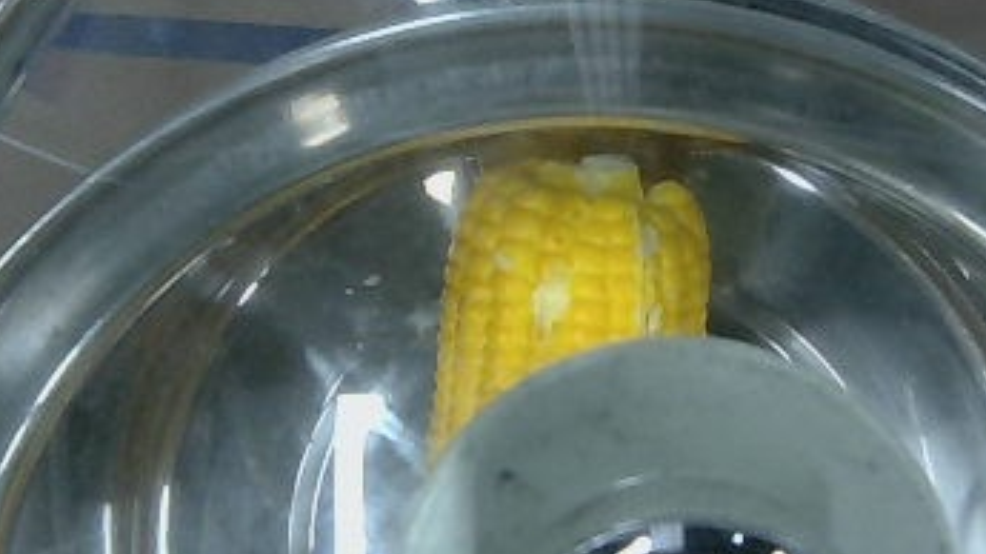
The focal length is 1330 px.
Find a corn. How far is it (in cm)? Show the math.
Pixel: (570, 258)
Opposite edges: (441, 323), (698, 205)
Span in pixels = √((698 - 441)² + (323 - 205)²) = 283 px
Physical span ≈ 5.4 cm
Distance from the camera = focal length × physical span / span in pixels = 1330 × 5.4 / 283 = 25.4 cm
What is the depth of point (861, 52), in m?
0.202
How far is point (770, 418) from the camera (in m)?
0.154
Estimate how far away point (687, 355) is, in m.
0.159
